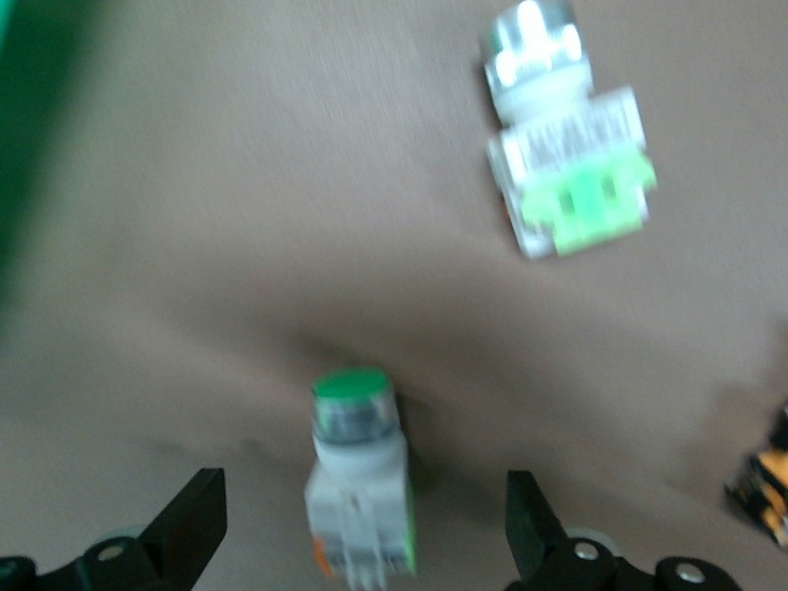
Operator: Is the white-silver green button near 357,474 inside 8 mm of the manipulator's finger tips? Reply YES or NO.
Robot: NO
